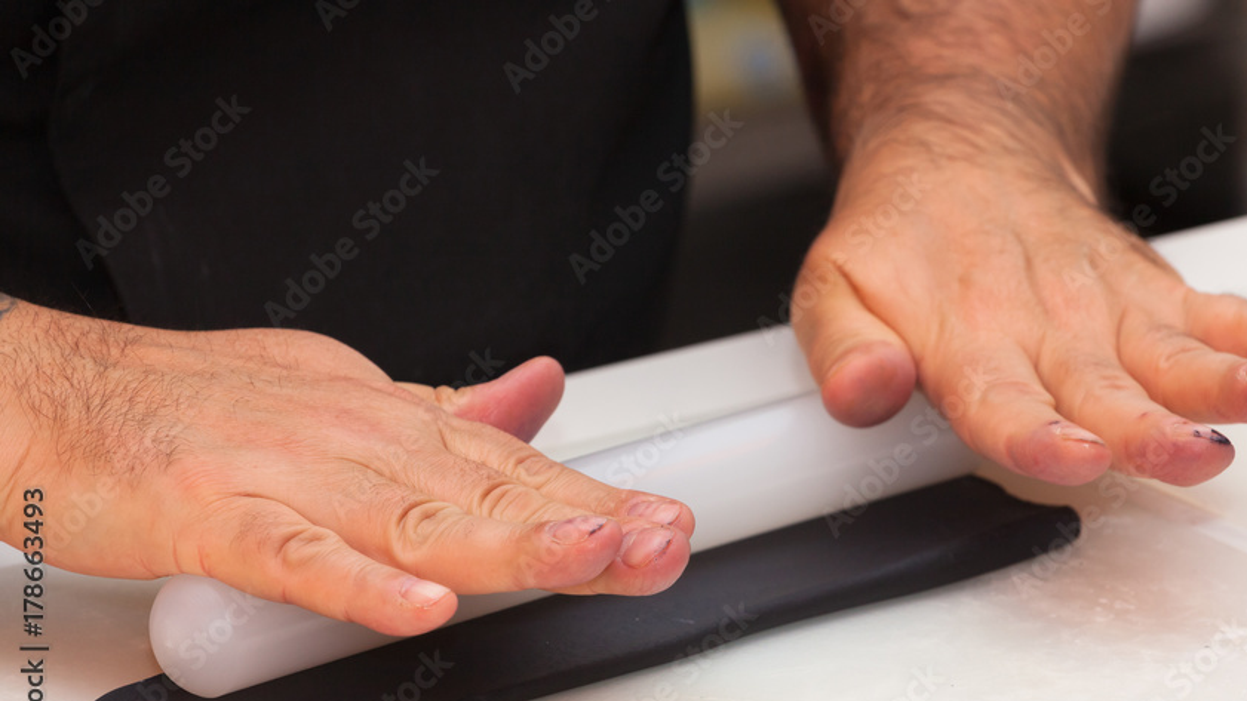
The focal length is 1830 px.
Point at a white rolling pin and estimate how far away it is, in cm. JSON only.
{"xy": [666, 464], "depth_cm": 50.9}
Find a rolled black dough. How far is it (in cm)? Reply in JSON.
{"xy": [595, 633], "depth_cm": 46.9}
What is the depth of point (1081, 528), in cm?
52.3
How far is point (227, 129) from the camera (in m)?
0.682
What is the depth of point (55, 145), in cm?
64.6
